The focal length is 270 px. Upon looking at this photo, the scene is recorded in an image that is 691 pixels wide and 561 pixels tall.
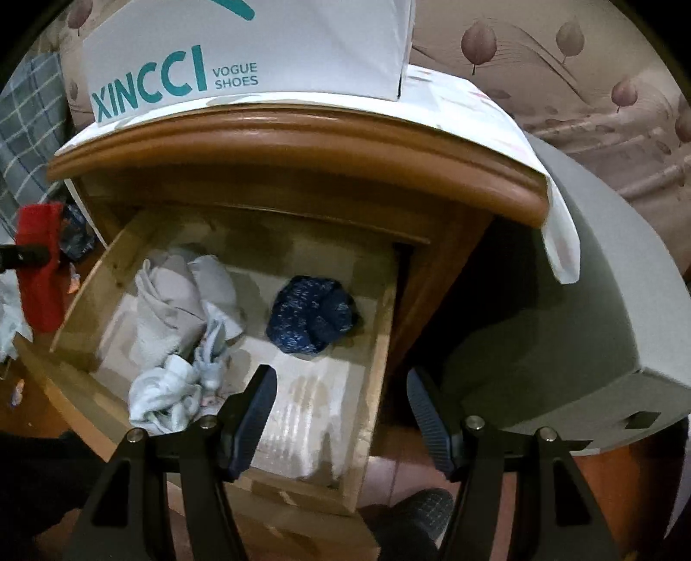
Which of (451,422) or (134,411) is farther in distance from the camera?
(134,411)

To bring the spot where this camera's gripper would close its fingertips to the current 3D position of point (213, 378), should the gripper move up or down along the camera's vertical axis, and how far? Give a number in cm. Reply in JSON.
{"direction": "down", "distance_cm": 3.1}

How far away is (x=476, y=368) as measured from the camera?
29.6 cm

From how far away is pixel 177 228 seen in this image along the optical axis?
358 millimetres

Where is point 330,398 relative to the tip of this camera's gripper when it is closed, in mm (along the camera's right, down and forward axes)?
(-11, 60, 114)

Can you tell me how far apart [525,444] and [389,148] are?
12.4cm

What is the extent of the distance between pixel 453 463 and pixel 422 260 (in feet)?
0.516

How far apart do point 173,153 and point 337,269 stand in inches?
9.55

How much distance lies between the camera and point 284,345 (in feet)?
0.826

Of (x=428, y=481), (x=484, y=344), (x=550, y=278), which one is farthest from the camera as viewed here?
(x=428, y=481)

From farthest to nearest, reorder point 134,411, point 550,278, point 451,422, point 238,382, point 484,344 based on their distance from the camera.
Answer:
point 484,344
point 238,382
point 550,278
point 134,411
point 451,422

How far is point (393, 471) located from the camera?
1.363ft

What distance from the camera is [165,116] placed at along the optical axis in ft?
0.345

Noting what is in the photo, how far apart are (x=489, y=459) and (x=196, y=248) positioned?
1.293 feet

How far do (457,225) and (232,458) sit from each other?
16.5 cm

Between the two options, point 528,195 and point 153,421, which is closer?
point 528,195

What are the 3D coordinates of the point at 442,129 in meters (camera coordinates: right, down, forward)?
(0.042, -0.070, 0.089)

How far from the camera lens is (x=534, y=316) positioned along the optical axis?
200 mm

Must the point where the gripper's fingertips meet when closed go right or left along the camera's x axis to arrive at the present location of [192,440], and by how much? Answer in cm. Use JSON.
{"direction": "left", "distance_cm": 4.5}

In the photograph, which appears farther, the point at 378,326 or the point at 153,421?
the point at 378,326

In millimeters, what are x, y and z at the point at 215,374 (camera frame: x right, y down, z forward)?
(-104, 63, 197)

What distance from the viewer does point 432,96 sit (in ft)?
0.482

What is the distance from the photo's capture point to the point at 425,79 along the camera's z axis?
0.766 ft

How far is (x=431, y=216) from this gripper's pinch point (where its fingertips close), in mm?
106

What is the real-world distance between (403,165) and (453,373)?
347mm

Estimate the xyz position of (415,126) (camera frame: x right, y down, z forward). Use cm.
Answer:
(3.2, -7.3, 9.3)

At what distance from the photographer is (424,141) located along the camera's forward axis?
94 mm
